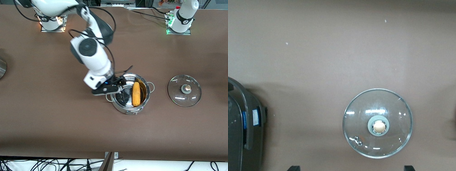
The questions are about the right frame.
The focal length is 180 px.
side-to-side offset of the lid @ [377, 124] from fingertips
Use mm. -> right 54 mm
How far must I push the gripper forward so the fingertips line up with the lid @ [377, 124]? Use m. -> 0.404 m
